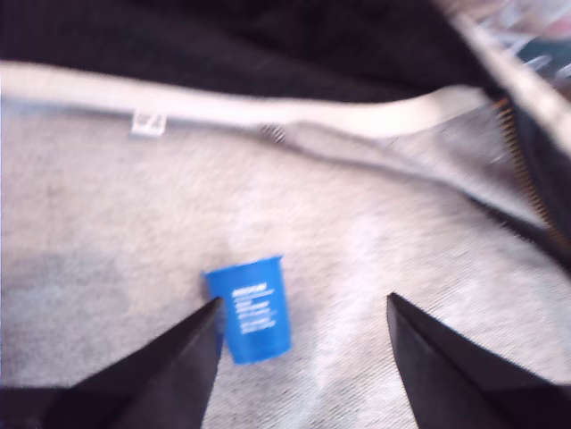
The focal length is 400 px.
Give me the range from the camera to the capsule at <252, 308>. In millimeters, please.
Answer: approximately 145 millimeters
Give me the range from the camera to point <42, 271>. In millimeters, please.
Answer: approximately 156 millimeters
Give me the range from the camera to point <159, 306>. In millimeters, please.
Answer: approximately 162 millimeters
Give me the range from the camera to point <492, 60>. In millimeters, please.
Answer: approximately 179 millimeters
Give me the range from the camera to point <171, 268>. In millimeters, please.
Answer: approximately 168 millimeters
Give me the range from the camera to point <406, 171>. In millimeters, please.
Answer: approximately 193 millimeters
